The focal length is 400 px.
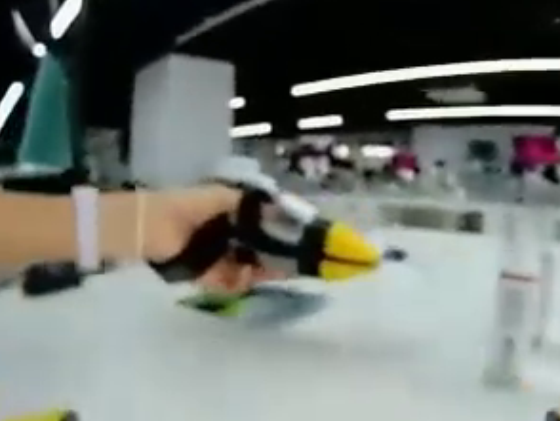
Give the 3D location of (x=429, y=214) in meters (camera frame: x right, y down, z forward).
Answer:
(1.059, 0.018, 2.746)

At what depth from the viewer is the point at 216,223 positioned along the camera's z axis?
1.049 feet

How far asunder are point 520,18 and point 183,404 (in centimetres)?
416.6

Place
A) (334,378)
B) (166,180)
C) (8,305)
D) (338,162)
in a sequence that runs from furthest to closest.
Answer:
(338,162)
(166,180)
(8,305)
(334,378)

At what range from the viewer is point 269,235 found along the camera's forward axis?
318mm

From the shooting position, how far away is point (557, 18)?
2.83 meters

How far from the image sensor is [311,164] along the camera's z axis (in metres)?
4.89

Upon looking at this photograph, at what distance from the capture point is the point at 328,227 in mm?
318

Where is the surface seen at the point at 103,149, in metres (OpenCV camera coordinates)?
(-2.310, -0.821, 4.923)

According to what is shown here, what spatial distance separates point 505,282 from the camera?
0.772ft

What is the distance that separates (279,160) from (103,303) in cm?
473.5

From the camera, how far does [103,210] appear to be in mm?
294

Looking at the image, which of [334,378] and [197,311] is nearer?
[334,378]

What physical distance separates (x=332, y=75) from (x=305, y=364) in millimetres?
4830

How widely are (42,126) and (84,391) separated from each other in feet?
2.30

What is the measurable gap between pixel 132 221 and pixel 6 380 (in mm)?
168

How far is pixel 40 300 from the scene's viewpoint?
459mm

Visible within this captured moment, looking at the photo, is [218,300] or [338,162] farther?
[338,162]

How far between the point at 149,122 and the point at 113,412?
444.7cm

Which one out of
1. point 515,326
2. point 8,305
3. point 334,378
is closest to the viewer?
point 515,326

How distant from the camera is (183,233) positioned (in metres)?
0.31

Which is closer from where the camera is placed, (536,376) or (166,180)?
(536,376)

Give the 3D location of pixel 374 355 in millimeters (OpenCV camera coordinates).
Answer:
(78, 121, 316)
